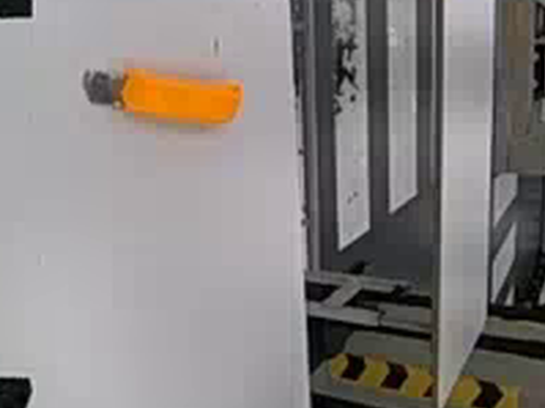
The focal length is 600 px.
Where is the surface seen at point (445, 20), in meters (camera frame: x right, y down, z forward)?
(0.337, -0.361, 1.168)

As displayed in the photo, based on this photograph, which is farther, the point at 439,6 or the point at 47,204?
the point at 439,6

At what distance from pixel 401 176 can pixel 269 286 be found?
9.727 feet

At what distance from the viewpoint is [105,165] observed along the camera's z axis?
38.5cm

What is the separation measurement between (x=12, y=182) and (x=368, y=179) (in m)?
2.734

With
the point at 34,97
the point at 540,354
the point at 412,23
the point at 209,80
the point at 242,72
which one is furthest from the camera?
the point at 412,23

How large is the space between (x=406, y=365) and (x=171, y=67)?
2.316 metres

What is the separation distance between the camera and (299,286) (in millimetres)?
649

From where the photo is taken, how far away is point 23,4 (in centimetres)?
16.5

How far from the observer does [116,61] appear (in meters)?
0.387

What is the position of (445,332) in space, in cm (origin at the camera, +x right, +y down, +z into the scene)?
(38.5, 28.8, 134.2)

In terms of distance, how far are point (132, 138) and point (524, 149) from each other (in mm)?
6392

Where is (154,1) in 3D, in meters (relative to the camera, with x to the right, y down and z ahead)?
(-0.083, -0.143, 0.415)

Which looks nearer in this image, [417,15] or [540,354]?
[540,354]

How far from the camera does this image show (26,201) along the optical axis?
0.333 meters

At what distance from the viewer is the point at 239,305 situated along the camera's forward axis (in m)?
0.543

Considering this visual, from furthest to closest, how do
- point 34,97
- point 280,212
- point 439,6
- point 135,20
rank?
point 439,6 → point 280,212 → point 135,20 → point 34,97

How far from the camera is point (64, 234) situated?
1.175 ft

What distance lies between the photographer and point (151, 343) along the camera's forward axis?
0.438 meters

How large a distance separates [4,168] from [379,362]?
2.455 metres

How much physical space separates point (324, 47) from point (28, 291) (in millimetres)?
2231

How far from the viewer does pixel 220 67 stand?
49.2 centimetres

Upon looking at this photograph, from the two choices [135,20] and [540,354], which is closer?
[135,20]
